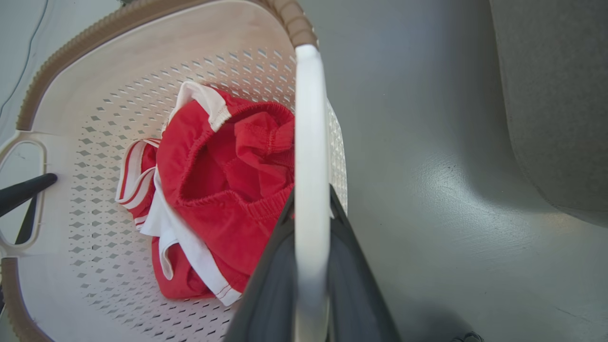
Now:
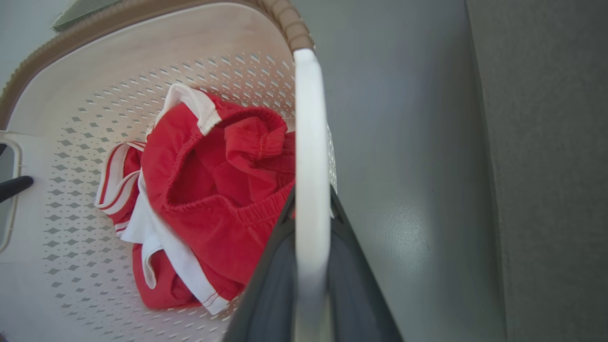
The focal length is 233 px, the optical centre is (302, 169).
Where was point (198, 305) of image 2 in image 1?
[212, 296]
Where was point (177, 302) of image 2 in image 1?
[193, 293]
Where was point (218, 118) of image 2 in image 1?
[228, 115]
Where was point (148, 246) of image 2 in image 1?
[165, 239]
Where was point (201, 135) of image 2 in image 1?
[212, 131]
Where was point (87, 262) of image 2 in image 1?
[110, 254]
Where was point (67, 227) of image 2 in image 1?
[90, 221]
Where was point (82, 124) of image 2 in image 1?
[101, 122]
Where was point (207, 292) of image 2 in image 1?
[220, 284]
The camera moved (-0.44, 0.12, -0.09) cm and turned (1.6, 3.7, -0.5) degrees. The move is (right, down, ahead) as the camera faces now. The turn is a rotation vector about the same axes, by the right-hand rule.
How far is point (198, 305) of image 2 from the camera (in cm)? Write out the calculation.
Match in image 1: (212, 296)
Lens distortion: small
Without the rotation = (212, 296) rotated by (-1.6, -3.7, 0.5) degrees = (191, 307)
Disparity in x = 191 − 198 = -7 px, too small to triangulate
Depth by eye ≈ 20.4 cm
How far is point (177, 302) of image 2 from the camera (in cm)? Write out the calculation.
Match in image 1: (193, 293)
Lens distortion: small
Without the rotation = (193, 293) rotated by (-1.6, -3.7, 0.5) degrees = (171, 305)
Disparity in x = 171 − 177 = -6 px, too small to triangulate
Depth by eye ≈ 20.0 cm
